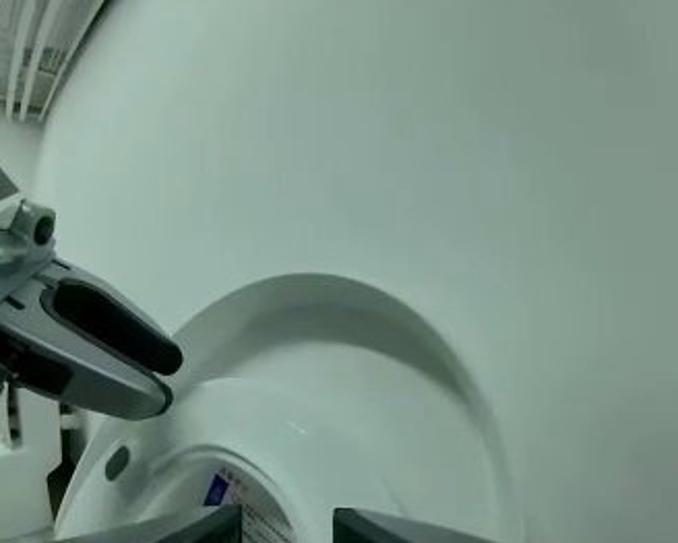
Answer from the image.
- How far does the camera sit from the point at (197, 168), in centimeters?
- Roughly 41.8 cm from the viewpoint.
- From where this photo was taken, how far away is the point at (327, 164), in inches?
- The camera is 11.4 in from the point at (327, 164).
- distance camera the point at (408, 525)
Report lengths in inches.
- Close to 3.0 in.
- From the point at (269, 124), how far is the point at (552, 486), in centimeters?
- ~40.8 cm
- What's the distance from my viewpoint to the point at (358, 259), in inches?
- Close to 9.4 in.
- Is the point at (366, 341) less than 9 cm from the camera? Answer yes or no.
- no
